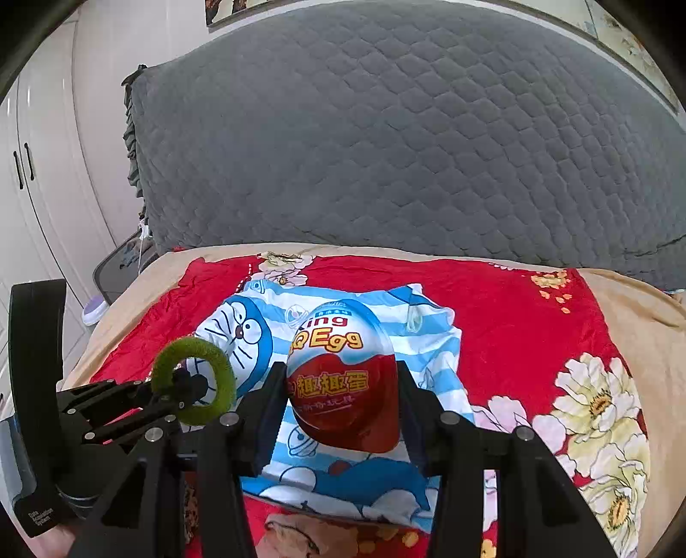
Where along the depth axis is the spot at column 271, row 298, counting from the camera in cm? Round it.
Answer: 35
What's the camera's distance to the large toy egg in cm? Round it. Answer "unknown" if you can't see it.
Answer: 9
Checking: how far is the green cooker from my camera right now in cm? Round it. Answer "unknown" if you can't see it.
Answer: unknown
